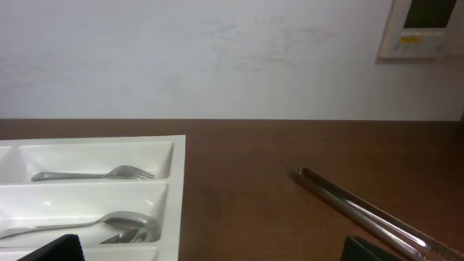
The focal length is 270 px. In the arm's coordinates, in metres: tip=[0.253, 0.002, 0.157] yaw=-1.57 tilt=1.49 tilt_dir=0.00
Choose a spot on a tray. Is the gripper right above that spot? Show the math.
Tray: at (6, 201)
Spot straight below the gripper: below the image
Error right in the image ~ -0.254 m
Error up in the image ~ 0.193 m
Image right, in the arm's axes = (cos(yaw), sin(yaw)) = (cos(-1.57), sin(-1.57)) = (0.001, -1.000)
Image up, in the arm's axes = (-sin(yaw), cos(yaw)) = (1.000, 0.001)
Move = error right * image right + error up * image up = -0.254 * (0.001, -1.000) + 0.193 * (1.000, 0.001) = (0.193, 0.254) m
New position = tip + move = (0.253, 0.002) + (0.193, 0.254) = (0.446, 0.256) m
Length of the move = sqrt(0.193**2 + 0.254**2) = 0.319 m
Lined up (within 0.02 m)? 0.319 >= 0.02, so no
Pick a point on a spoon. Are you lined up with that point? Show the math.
Spoon: at (124, 220)
Spot straight below the gripper: below the image
Error right in the image ~ -0.104 m
Error up in the image ~ 0.179 m
Image right, in the arm's axes = (cos(yaw), sin(yaw)) = (cos(-1.57), sin(-1.57)) = (0.001, -1.000)
Image up, in the arm's axes = (-sin(yaw), cos(yaw)) = (1.000, 0.001)
Move = error right * image right + error up * image up = -0.104 * (0.001, -1.000) + 0.179 * (1.000, 0.001) = (0.179, 0.104) m
New position = tip + move = (0.253, 0.002) + (0.179, 0.104) = (0.432, 0.106) m
Length of the move = sqrt(0.179**2 + 0.104**2) = 0.207 m
Lined up (within 0.02 m)? 0.207 >= 0.02, so no
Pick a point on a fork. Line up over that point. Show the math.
Fork: at (124, 172)
Spot straight below the gripper: below the image
Error right in the image ~ -0.134 m
Error up in the image ~ 0.286 m
Image right, in the arm's axes = (cos(yaw), sin(yaw)) = (cos(-1.57), sin(-1.57)) = (0.001, -1.000)
Image up, in the arm's axes = (-sin(yaw), cos(yaw)) = (1.000, 0.001)
Move = error right * image right + error up * image up = -0.134 * (0.001, -1.000) + 0.286 * (1.000, 0.001) = (0.286, 0.134) m
New position = tip + move = (0.253, 0.002) + (0.286, 0.134) = (0.539, 0.136) m
Length of the move = sqrt(0.286**2 + 0.134**2) = 0.316 m
Lined up before the move (within 0.02 m)? 0.316 >= 0.02, so no
